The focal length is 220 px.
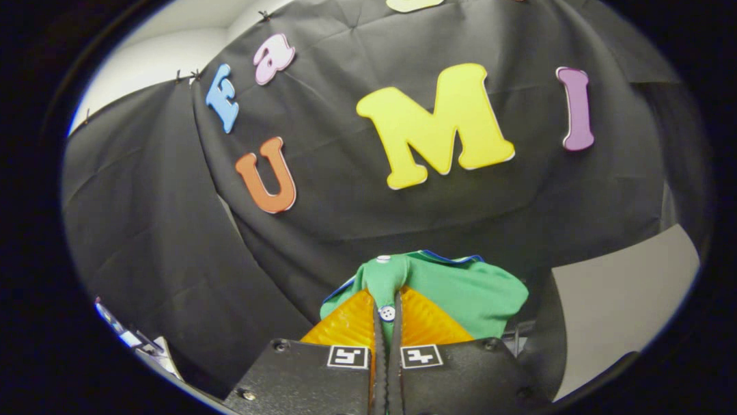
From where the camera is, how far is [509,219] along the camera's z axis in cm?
55.0

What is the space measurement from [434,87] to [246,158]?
0.733 metres

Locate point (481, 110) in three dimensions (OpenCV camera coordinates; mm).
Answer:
(272, -271, 434)

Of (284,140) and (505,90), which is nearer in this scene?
(505,90)

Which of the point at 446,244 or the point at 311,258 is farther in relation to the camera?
the point at 311,258

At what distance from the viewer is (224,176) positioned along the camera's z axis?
2.733 feet

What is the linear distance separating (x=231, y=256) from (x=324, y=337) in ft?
3.378

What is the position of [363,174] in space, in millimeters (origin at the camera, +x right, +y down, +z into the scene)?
(-15, -108, 633)

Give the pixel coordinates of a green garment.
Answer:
(473, 291)

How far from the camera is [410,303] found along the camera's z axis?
11.3 centimetres

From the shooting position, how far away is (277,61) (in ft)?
1.739

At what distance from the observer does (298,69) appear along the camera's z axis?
532 millimetres

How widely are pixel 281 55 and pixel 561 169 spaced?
0.970 meters

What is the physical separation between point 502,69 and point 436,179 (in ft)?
1.296

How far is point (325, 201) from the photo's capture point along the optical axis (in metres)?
0.728

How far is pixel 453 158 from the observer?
523 mm

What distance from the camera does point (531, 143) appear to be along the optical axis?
1.406ft

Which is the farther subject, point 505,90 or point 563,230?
point 563,230
